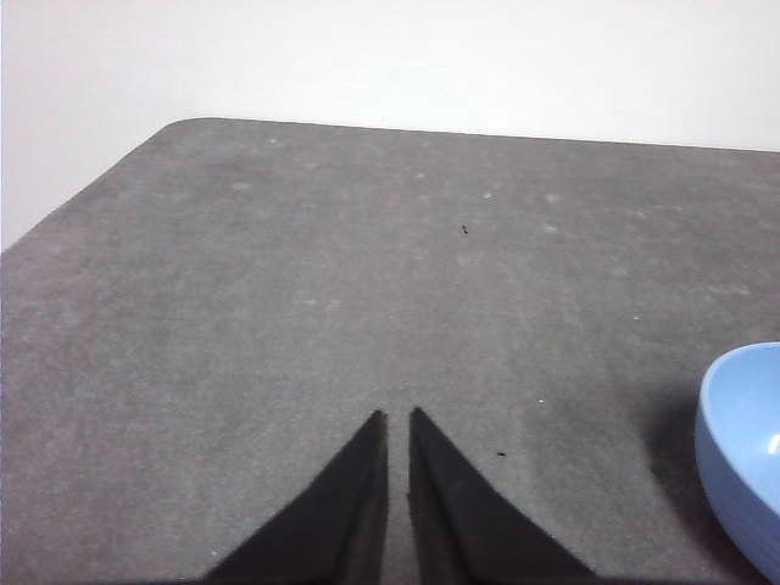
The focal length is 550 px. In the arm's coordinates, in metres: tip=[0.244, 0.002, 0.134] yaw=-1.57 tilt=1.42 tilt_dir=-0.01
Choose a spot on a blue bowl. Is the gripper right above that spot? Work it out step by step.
Blue bowl: pixel (746, 451)
Going straight down, the gripper lands: below the image
Error right in the image ≈ 0.168 m
Error up in the image ≈ 0.101 m
Image right, in the arm's axes = (cos(yaw), sin(yaw)) = (cos(-1.57), sin(-1.57)) = (0.001, -1.000)
Image up, in the arm's axes = (-sin(yaw), cos(yaw)) = (1.000, 0.001)
Move = error right · image right + error up · image up = 0.168 · (0.001, -1.000) + 0.101 · (1.000, 0.001) = (0.101, -0.168) m
New position = tip + move = (0.244, 0.002) + (0.101, -0.168) = (0.345, -0.166) m
Length of the move = √(0.101² + (-0.168)²) = 0.196 m
Lined up (within 0.02 m)? 0.196 ≥ 0.02, so no
